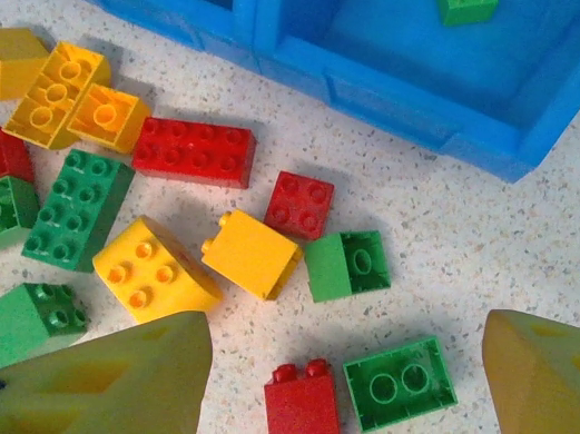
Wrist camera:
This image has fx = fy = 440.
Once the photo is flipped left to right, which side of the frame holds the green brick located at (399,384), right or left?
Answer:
left
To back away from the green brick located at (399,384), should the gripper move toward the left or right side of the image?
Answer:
left
